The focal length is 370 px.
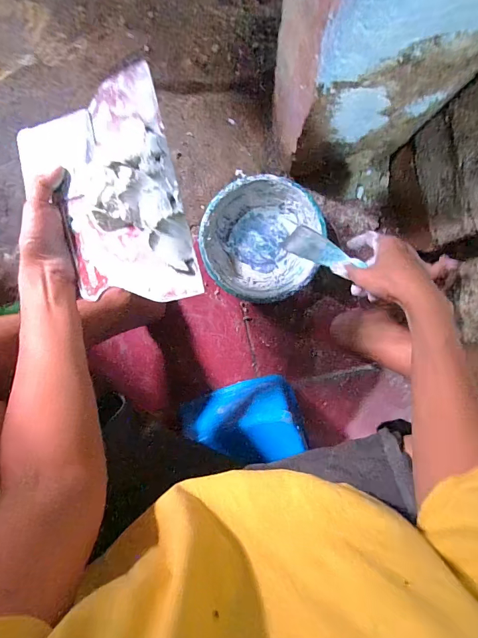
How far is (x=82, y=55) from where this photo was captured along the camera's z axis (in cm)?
68.3

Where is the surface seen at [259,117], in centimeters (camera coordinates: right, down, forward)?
(3.7, -36.5, 67.7)

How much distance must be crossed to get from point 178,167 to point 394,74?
1.283 ft

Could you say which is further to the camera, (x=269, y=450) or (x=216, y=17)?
(x=216, y=17)

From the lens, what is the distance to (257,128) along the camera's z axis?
0.678 meters

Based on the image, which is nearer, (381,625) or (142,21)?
(381,625)

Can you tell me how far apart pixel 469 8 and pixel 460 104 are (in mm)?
168

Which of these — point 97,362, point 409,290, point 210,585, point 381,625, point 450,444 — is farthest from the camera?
point 97,362

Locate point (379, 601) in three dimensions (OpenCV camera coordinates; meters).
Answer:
(0.085, 0.170, 0.225)

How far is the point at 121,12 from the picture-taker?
2.250 feet

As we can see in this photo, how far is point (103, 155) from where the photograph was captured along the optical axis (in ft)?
1.168

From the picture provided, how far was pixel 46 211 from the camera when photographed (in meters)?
0.387

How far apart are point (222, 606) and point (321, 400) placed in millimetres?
495

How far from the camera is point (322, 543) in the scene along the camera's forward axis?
0.277 m

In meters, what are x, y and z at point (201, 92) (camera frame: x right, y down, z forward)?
(-0.068, -0.407, 0.673)

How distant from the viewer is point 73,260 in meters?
0.406

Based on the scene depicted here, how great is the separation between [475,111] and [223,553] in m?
0.509

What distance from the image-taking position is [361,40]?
0.303m

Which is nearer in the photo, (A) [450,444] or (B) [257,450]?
(A) [450,444]

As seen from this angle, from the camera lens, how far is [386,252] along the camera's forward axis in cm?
40.7

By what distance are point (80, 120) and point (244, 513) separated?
0.400 meters

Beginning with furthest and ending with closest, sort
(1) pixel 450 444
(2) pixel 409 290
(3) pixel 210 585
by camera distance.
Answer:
(2) pixel 409 290 > (1) pixel 450 444 > (3) pixel 210 585

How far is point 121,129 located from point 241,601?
0.394 metres
